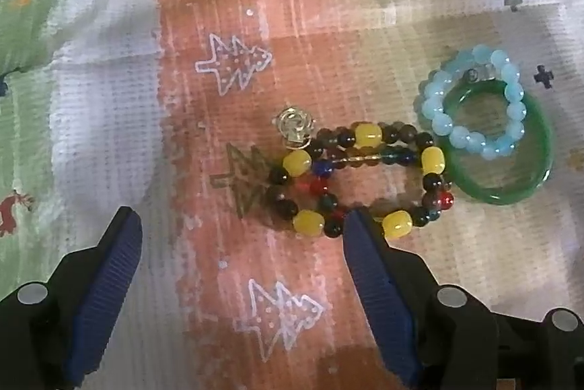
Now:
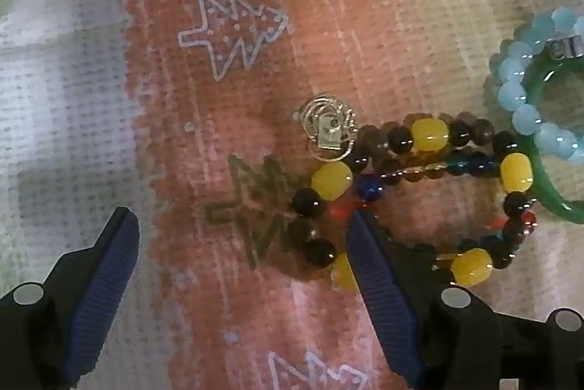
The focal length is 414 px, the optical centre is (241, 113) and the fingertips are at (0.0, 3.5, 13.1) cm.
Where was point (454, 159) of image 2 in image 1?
[387, 152]
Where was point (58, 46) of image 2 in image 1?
[110, 66]
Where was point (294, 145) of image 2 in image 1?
[272, 139]
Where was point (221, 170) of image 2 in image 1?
[221, 152]
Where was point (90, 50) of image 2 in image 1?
[133, 70]
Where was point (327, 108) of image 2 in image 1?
[295, 115]
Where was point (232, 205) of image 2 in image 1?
[228, 176]
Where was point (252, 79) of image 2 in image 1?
[245, 96]
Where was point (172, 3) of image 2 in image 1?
[192, 42]
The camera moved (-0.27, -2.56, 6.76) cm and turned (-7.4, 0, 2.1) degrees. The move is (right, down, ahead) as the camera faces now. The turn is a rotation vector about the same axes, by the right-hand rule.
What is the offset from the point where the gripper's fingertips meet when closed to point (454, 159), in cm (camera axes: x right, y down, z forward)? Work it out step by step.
Same point in image 1: (387, 152)
Lens distortion: too large to triangulate
Depth: about 13.6 cm
Right of the camera: about 7.7 cm
Down from the camera: about 1.7 cm
From the fingertips = (right, down, depth) - fingertips = (7.7, 1.7, 13.6) - (0.0, 3.5, 13.1) = (7.7, -1.8, 0.5) cm
Between the fingers? no
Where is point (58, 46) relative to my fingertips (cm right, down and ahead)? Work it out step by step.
Same point in image 1: (110, 66)
Lens distortion: too large to triangulate
Depth: about 15.6 cm
Right of the camera: about -7.5 cm
Down from the camera: about -2.7 cm
From the fingertips = (right, down, depth) - fingertips = (-7.5, -2.7, 15.6) - (0.0, 3.5, 13.1) = (-7.5, -6.2, 2.5) cm
Between the fingers? no
